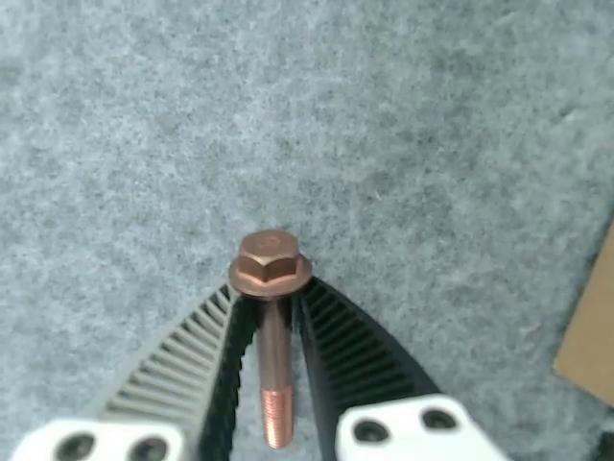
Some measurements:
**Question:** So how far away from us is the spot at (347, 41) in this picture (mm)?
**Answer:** 124 millimetres

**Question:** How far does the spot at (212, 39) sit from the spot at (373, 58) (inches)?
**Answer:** 1.8 inches

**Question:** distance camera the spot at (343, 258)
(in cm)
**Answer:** 13.1 centimetres

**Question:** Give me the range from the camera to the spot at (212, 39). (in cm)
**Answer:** 12.1 centimetres

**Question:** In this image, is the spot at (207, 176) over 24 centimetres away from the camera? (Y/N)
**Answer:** N

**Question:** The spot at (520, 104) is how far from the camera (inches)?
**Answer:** 5.1 inches

